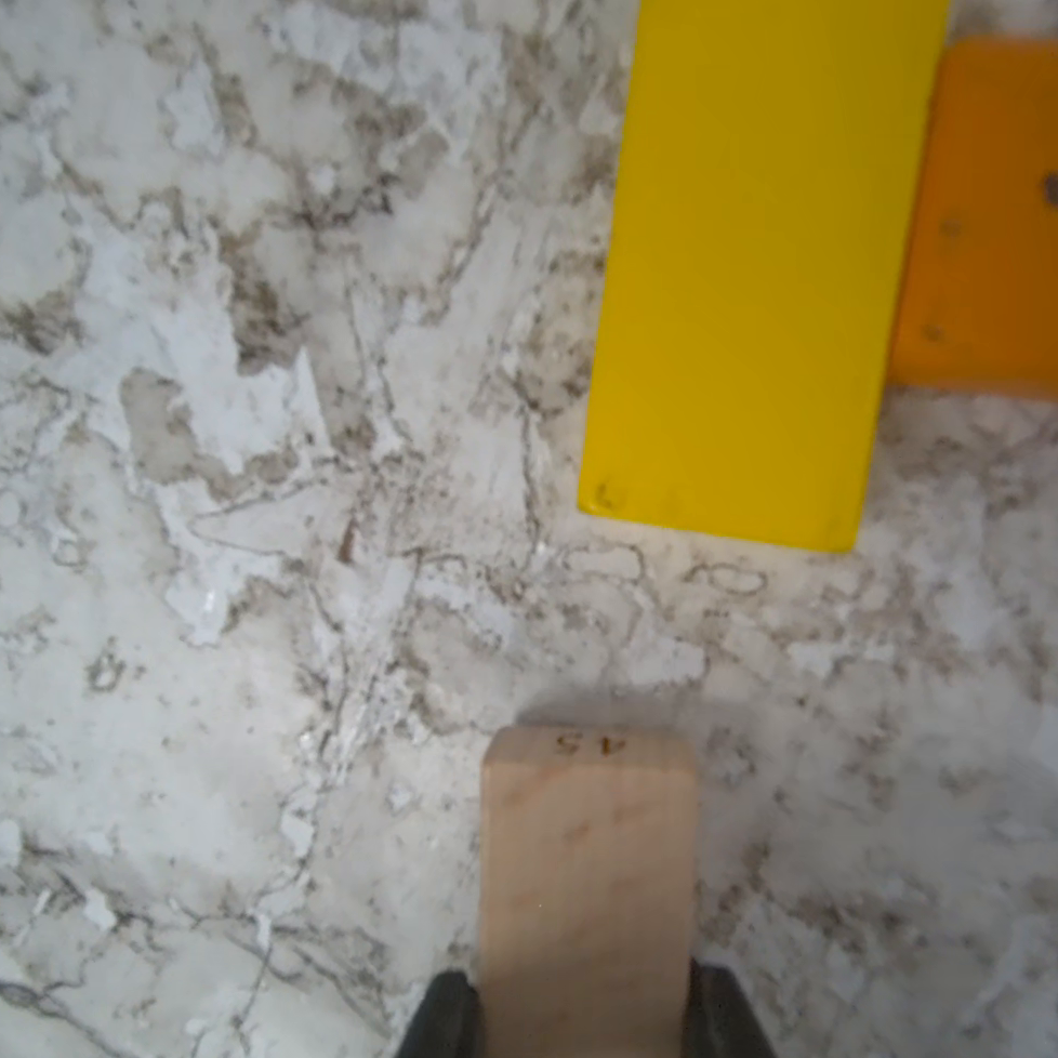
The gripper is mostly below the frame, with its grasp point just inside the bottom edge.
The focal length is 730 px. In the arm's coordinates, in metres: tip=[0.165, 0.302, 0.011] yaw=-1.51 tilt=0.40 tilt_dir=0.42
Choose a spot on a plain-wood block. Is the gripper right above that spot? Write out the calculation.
Plain-wood block: at (585, 847)
Spot straight below the gripper: (566, 1020)
Offset right in the picture ≈ 0.004 m
Offset up in the picture ≈ 0.027 m
Picture right, in the arm's axes = (cos(yaw), sin(yaw)) = (cos(-1.51), sin(-1.51)) = (0.061, -0.998)
Picture up, in the arm's axes = (-sin(yaw), cos(yaw)) = (0.998, 0.061)
Move = offset right × picture right + offset up × picture up = 0.004 × (0.061, -0.998) + 0.027 × (0.998, 0.061) = (0.027, -0.002) m
Goal = tip + move = (0.165, 0.302) + (0.027, -0.002) = (0.192, 0.300) m
Distance to move = √(0.027² + (-0.002)²) = 0.027 m
Lined up (within 0.02 m)? 0.027 ≥ 0.02, so no
